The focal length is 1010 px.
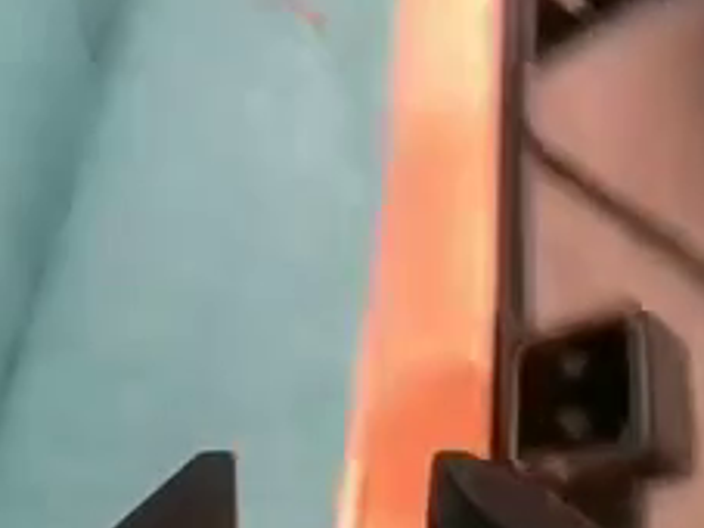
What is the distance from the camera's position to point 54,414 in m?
0.239

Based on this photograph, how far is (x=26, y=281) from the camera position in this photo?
0.813 feet

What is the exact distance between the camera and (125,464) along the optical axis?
0.809 feet

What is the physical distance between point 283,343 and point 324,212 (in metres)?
0.053

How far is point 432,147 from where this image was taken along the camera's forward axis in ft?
1.255

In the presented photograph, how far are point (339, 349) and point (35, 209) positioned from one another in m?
0.102

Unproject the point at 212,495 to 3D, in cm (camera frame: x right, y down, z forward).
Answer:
(-1.3, 2.2, 9.2)

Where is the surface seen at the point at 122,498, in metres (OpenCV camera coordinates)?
(-0.057, 0.058, 0.243)

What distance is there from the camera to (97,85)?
285mm

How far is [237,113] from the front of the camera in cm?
32.0

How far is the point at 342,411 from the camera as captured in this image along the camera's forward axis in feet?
0.978

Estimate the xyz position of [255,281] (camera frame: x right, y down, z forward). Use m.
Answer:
(-0.029, 0.005, 0.296)

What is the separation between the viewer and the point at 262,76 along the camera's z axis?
1.103 ft

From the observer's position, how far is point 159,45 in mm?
309

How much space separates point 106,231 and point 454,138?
16.8 cm

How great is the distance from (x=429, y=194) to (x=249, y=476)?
14.3 centimetres
